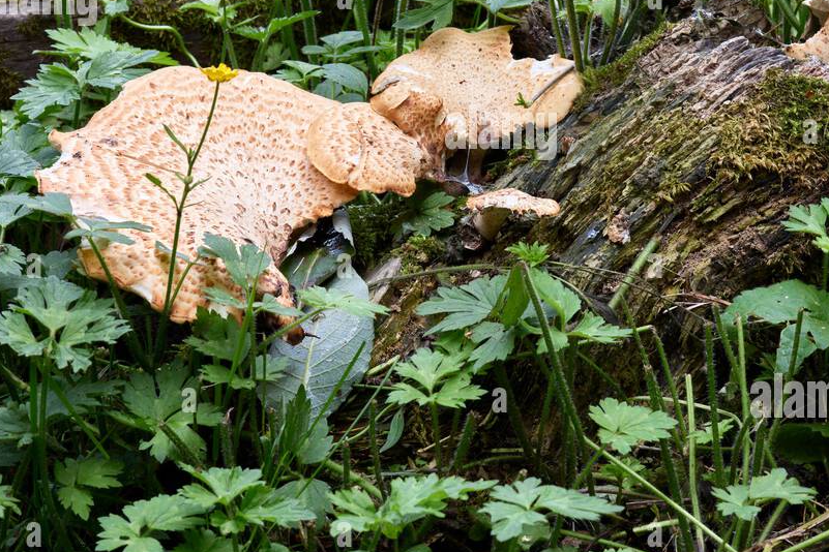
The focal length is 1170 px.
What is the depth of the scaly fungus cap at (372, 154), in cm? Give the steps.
Opposite edges: (306, 152), (424, 152)
Physical span ≈ 26.3 cm
Apparent span = 424 − 306 = 118 px
Depth = focal length × physical span / apparent span = 1170 × 26.3 / 118 = 260.8 cm
